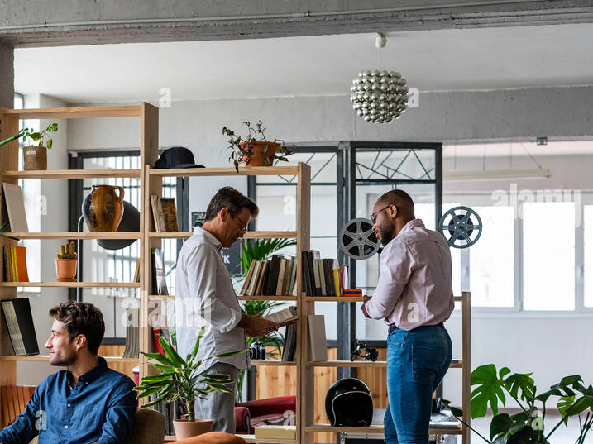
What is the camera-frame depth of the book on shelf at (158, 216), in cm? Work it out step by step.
Edge pixels: (154, 195), (161, 232)
Real span across the line of sight ≈ 19.7 cm
Apparent span = √((161 - 154)² + (232 - 195)²) = 38 px
Focal length ≈ 1100 px
Distance = focal length × real span / apparent span = 1100 × 19.7 / 38 = 570.3 cm
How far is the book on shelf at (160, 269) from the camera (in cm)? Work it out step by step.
Edge pixels: (159, 249), (160, 295)
Real span across the line of sight ≈ 24.8 cm
Apparent span = √((160 - 159)² + (295 - 249)²) = 46 px
Distance = focal length × real span / apparent span = 1100 × 24.8 / 46 = 593.0 cm
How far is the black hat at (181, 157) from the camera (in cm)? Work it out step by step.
Edge pixels: (153, 166), (203, 165)
Real span across the line of sight ≈ 26.5 cm
Apparent span = √((203 - 153)² + (166 - 165)²) = 50 px
Distance = focal length × real span / apparent span = 1100 × 26.5 / 50 = 583.0 cm
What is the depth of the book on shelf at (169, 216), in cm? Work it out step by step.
Edge pixels: (167, 197), (172, 232)
Real span across the line of sight ≈ 18.4 cm
Apparent span = √((172 - 167)² + (232 - 197)²) = 35 px
Distance = focal length × real span / apparent span = 1100 × 18.4 / 35 = 578.3 cm
